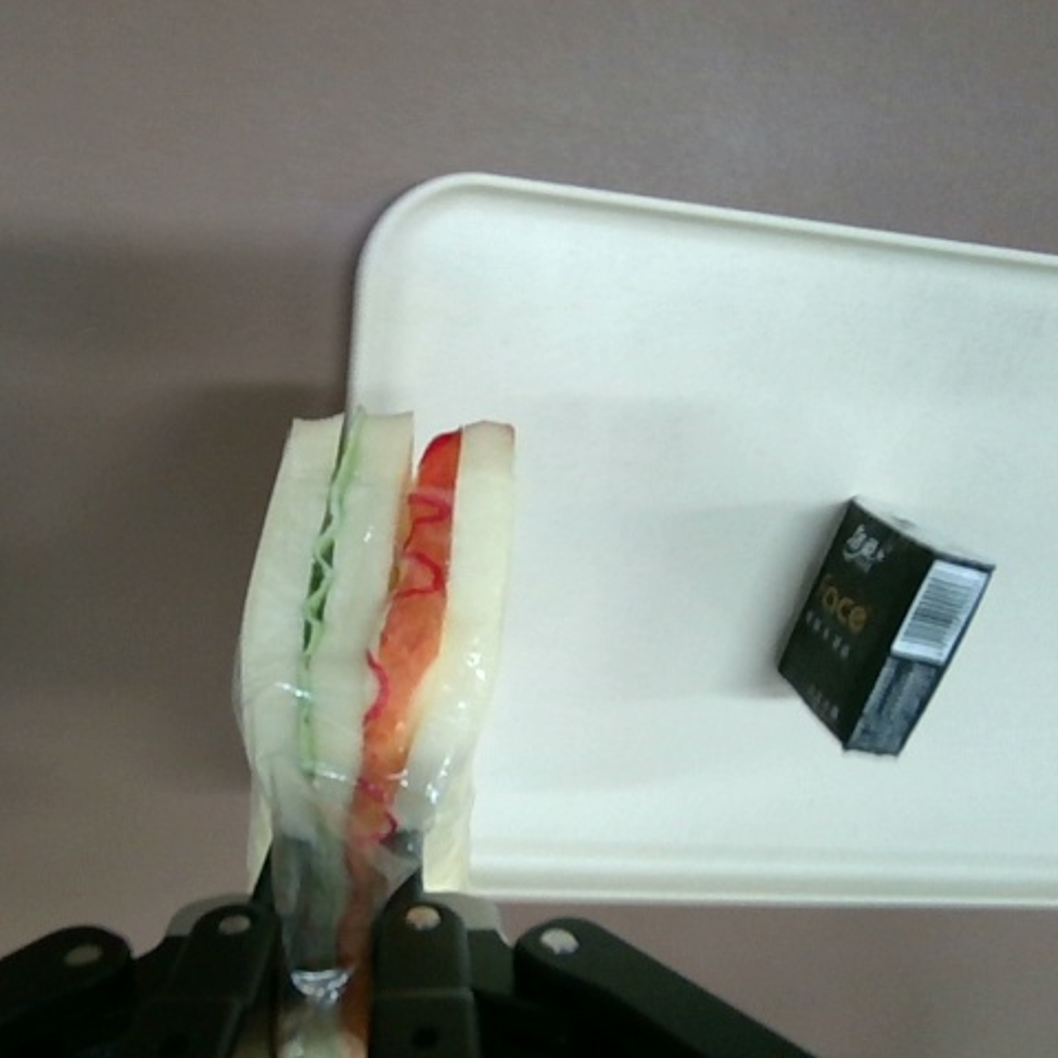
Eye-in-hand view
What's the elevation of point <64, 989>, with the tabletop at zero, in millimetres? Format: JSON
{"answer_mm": 207}
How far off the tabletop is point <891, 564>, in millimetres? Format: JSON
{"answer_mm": 37}
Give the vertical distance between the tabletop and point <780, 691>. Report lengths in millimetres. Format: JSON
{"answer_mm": 0}
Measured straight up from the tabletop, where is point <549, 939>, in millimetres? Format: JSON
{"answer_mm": 203}
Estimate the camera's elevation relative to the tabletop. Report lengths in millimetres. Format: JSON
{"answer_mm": 285}
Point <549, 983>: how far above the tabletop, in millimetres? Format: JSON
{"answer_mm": 208}
